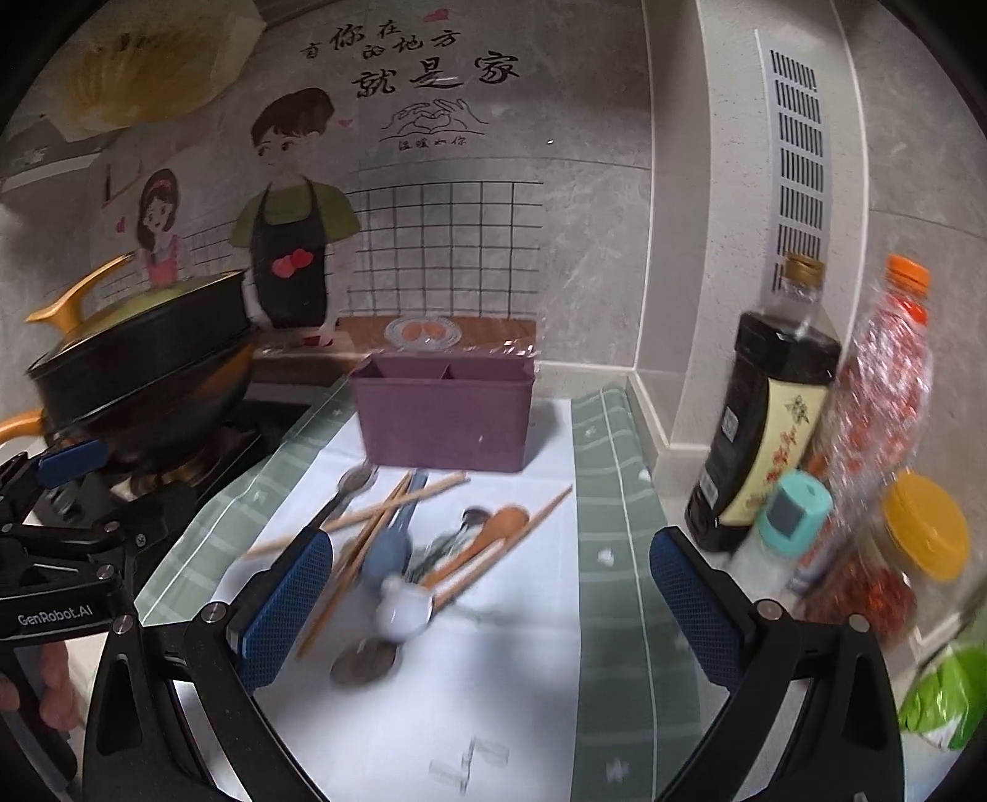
Question: Does `assert z(the black-handled metal spoon near <352, 485>) >= z(the white spoon near <401, 611>)` pass, with z the distance along the camera's optical axis?
Answer: Yes.

Question: If someone viewed this photo upside down, would the black-handled metal spoon near <352, 485> look lower than the white spoon near <401, 611> to them?
Answer: Yes.

Question: In standard image coordinates, is the x value of the teal-capped container near <790, 512> less than half the image width?
Answer: No.

Question: From the camera's viewpoint, on which side of the orange wooden spoon near <488, 537> is the dark sauce bottle near <765, 426> not located: right or left?
Answer: Left.

